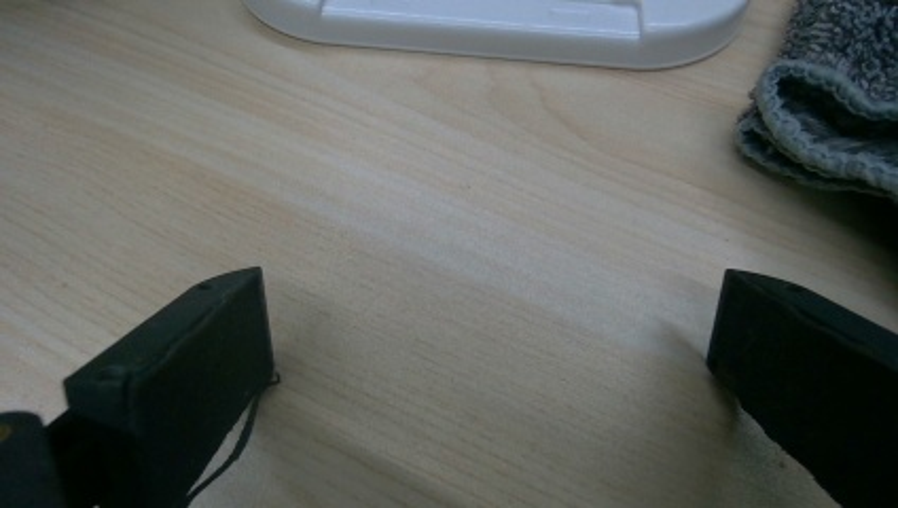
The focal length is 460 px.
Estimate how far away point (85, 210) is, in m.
0.116
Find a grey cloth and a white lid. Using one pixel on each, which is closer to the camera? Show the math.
Grey cloth: at (818, 123), depth ~ 10.2 cm
White lid: at (634, 34), depth ~ 12.9 cm
Comparison: 10.2 < 12.9
Closer: grey cloth
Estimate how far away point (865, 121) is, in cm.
9.7
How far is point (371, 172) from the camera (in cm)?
12.1
